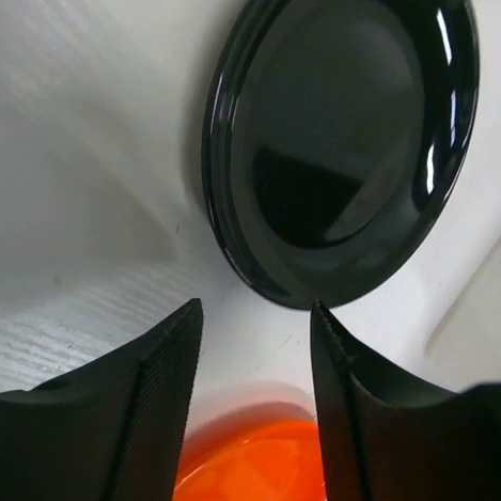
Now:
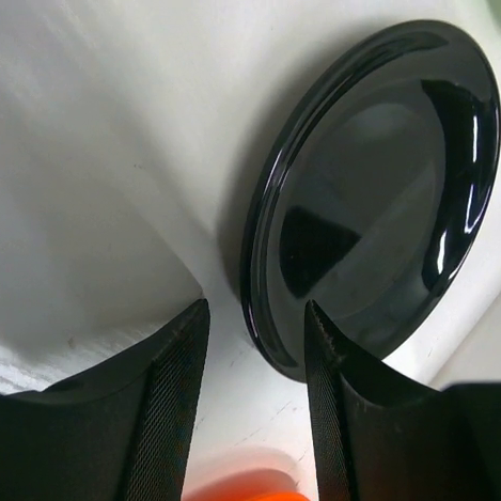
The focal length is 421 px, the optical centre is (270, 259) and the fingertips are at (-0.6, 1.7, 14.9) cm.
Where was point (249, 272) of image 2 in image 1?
[216, 213]
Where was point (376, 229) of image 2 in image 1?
[355, 154]
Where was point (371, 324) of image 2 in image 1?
[364, 250]
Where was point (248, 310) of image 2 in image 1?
[225, 251]
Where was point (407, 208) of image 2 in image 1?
[385, 127]
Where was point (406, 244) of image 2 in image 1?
[391, 167]
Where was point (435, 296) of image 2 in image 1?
[431, 218]
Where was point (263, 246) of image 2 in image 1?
[226, 187]
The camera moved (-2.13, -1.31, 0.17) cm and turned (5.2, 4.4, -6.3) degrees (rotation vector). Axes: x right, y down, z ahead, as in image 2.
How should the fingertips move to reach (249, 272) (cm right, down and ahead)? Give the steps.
In image 1: (216, 213)
Lens distortion: small
Without the rotation = (216, 213) rotated by (-5.2, -4.4, 6.3) degrees = (187, 244)
Shift in x = 187 − 249 = -62 px
Pixels from centre = 187 − 270 = -83 px
Depth = (focal length × move right − pixels from centre × move ahead) ÷ shift = (421 × (-2.13) − (-83) × 0.17) ÷ (-62) = (-896.73 − (-14.11)) ÷ (-62) = -882.62 ÷ (-62) = 14.2 cm
Right of the camera = (x − centre x) × depth ÷ focal length = (249 − 270) × 14.2 ÷ 421 = -0.7 cm
Down from the camera = (y − centre y) × depth ÷ focal length = (272 − 259) × 14.2 ÷ 421 = 0.4 cm
From the fingertips = (right, down, depth) − fingertips = (-0.7, 0.4, 14.2) − (-0.6, 1.7, 14.9) = (-0.1, -1.3, -0.7) cm
Between the fingers? maybe
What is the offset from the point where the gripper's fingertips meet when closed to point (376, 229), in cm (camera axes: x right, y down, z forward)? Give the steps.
In image 1: (355, 154)
Lens distortion: small
Without the rotation = (355, 154) rotated by (-5.2, -4.4, 6.3) degrees = (329, 203)
Shift in x = 329 − 376 = -47 px
Pixels from centre = 329 − 270 = 59 px
Depth = (focal length × move right − pixels from centre × move ahead) ÷ shift = (421 × (-2.13) − 59 × 0.17) ÷ (-47) = (-896.73 − 10.03) ÷ (-47) = -906.76 ÷ (-47) = 19.3 cm
Right of the camera = (x − centre x) × depth ÷ focal length = (376 − 270) × 19.3 ÷ 421 = 4.9 cm
Down from the camera = (y − centre y) × depth ÷ focal length = (229 − 259) × 19.3 ÷ 421 = -1.4 cm
From the fingertips = (right, down, depth) − fingertips = (4.9, -1.4, 19.3) − (-0.6, 1.7, 14.9) = (5.5, -3.1, 4.4) cm
Between the fingers? no
